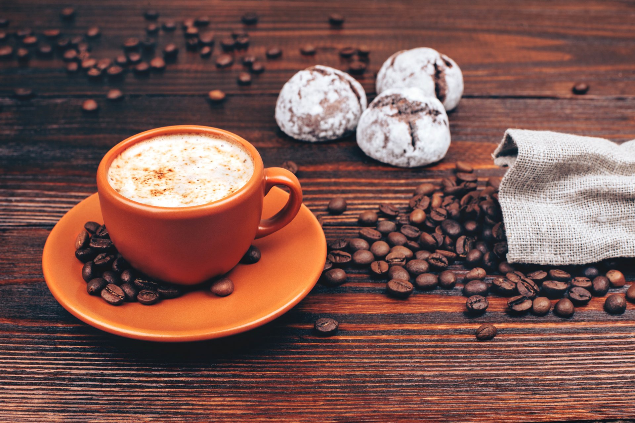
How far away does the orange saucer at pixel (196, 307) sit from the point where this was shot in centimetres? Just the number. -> 39.2
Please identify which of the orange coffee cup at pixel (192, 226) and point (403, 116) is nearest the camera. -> orange coffee cup at pixel (192, 226)
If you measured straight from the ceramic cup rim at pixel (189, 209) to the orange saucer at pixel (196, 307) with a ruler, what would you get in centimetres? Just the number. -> 5.2
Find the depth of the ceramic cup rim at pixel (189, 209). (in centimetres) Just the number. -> 37.2
